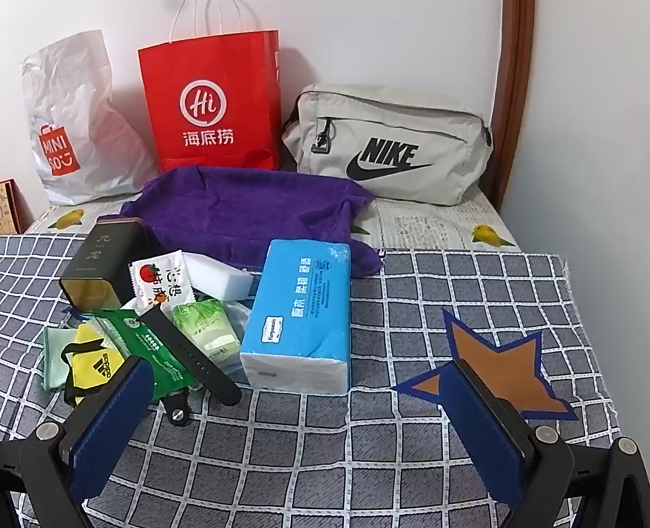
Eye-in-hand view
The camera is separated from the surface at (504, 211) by seventy-three centimetres.
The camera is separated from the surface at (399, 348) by thirty-three centimetres.
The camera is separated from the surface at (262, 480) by twenty-two centimetres.
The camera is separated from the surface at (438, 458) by twenty-four centimetres.
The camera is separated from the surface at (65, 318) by thirty-two centimetres.
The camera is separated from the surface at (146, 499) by twenty centimetres.
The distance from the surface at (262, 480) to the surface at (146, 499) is ten centimetres.
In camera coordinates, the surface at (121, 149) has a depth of fifty-one centimetres.
